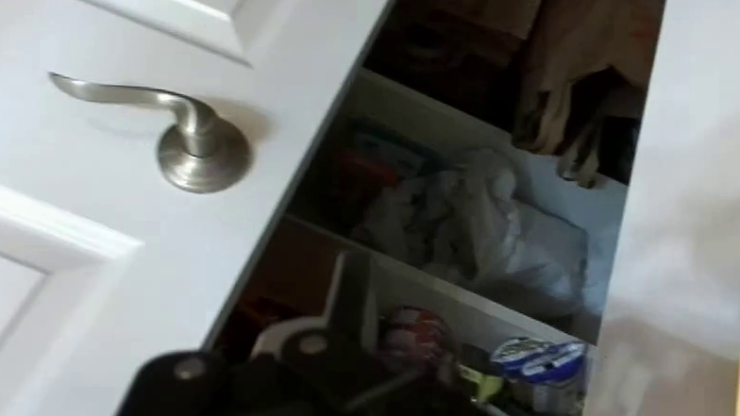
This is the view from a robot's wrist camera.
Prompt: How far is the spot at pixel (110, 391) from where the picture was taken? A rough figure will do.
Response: Roughly 44 cm

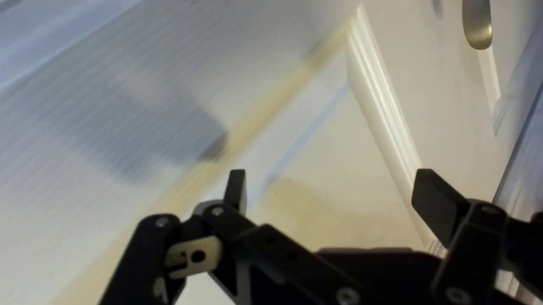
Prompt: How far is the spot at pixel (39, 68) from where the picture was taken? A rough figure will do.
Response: Roughly 11 cm

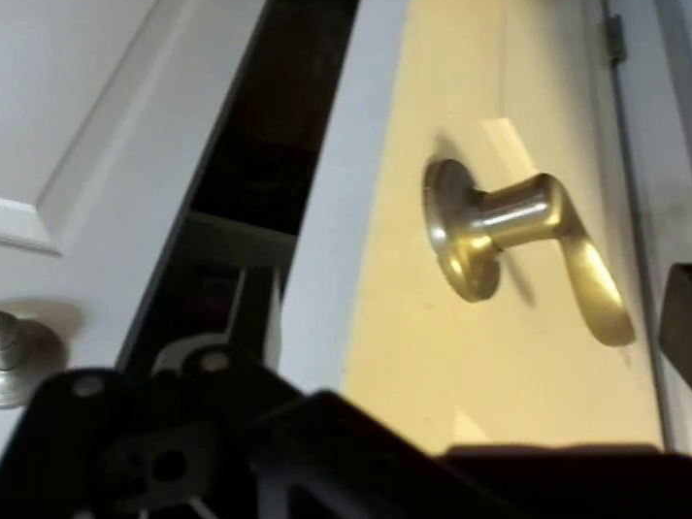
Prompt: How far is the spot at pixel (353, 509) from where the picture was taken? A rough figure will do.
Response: Roughly 8 cm

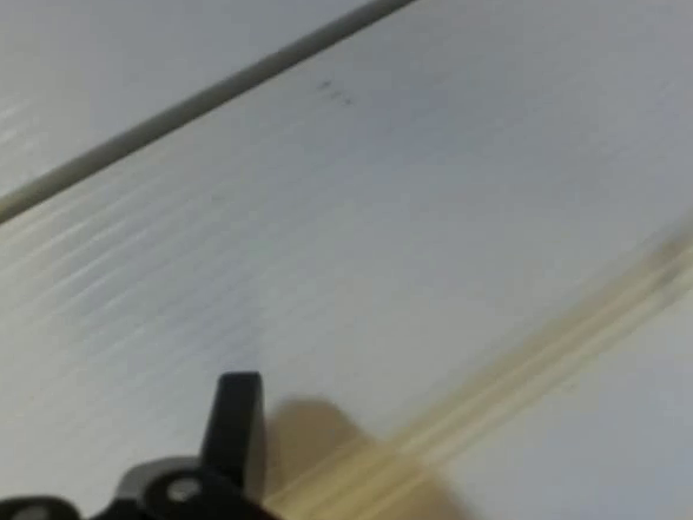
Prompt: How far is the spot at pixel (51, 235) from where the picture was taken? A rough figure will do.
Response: Roughly 19 cm

